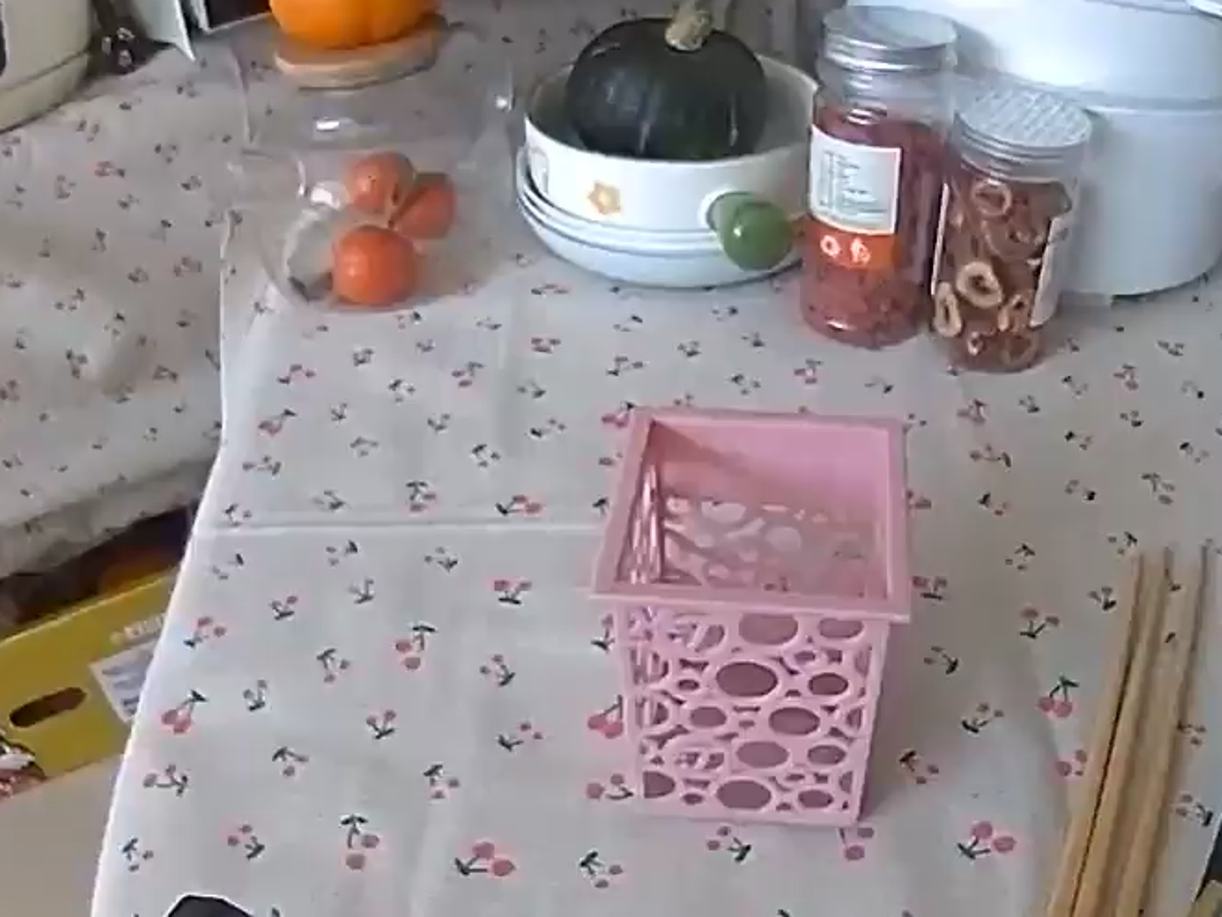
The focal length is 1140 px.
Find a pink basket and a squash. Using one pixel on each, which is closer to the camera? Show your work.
Pink basket: at (758, 540), depth: about 35.2 cm
Squash: at (665, 87), depth: about 50.2 cm
Comparison: 35.2 < 50.2
Closer: pink basket
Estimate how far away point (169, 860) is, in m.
0.32
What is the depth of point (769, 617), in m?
0.28
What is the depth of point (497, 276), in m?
0.55
